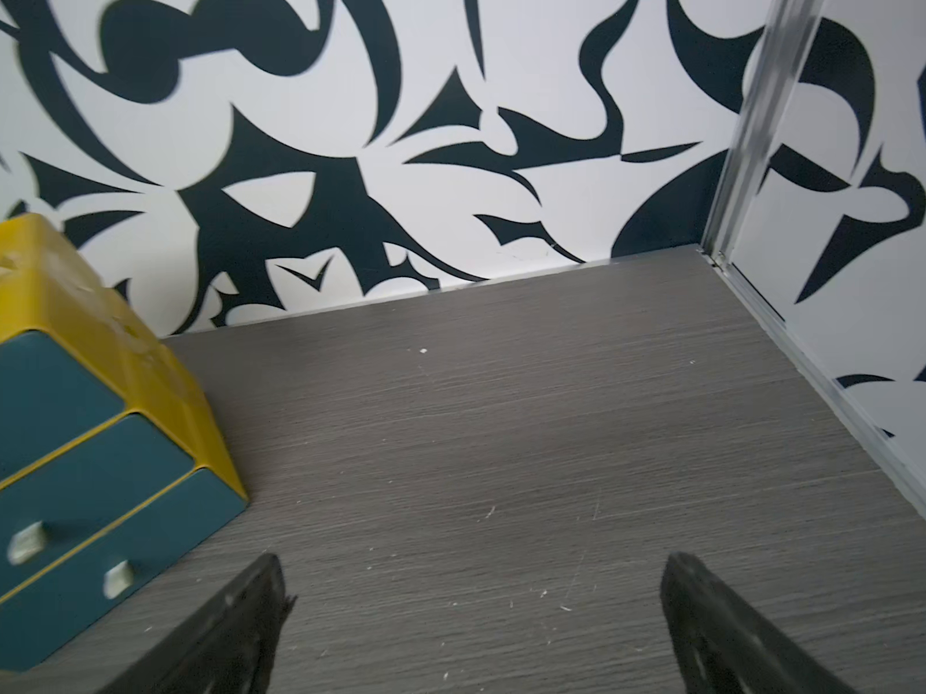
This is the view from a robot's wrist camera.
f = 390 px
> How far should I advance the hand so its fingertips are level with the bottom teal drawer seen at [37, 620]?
11.3 cm.
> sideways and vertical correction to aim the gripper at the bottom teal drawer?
Left 34.1 cm and down 21.6 cm.
